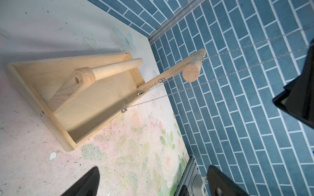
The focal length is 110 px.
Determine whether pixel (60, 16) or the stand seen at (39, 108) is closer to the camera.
The stand seen at (39, 108) is nearer.
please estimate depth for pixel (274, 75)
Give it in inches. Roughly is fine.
Estimated at 17 inches.
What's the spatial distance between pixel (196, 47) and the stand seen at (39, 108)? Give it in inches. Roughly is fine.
25 inches or so.
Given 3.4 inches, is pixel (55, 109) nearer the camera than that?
no
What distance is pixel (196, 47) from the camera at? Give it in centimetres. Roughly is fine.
57 centimetres, roughly.
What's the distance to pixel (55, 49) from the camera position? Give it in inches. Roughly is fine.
Around 9 inches.
